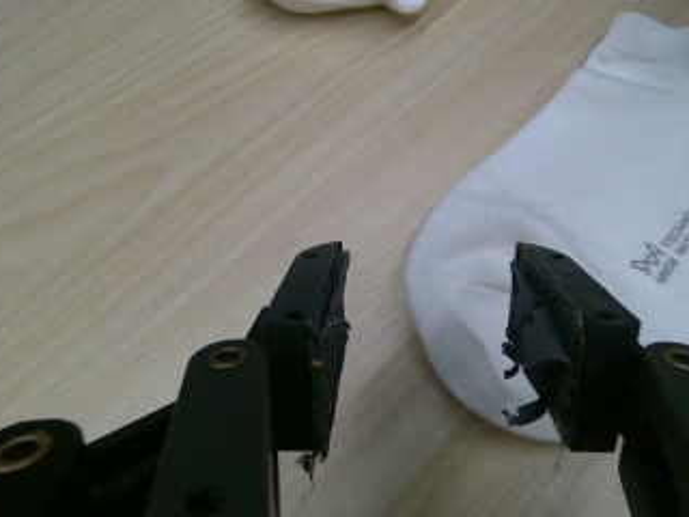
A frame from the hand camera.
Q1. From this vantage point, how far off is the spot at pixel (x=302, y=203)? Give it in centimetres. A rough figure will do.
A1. 16 cm

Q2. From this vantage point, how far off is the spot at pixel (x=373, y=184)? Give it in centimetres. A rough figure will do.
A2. 16 cm

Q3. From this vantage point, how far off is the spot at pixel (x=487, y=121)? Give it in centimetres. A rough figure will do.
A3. 17 cm

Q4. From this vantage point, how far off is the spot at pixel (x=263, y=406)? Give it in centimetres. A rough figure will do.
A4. 6 cm

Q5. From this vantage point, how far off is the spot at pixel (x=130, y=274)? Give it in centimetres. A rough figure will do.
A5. 15 cm

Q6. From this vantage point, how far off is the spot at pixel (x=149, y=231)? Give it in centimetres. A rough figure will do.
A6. 16 cm

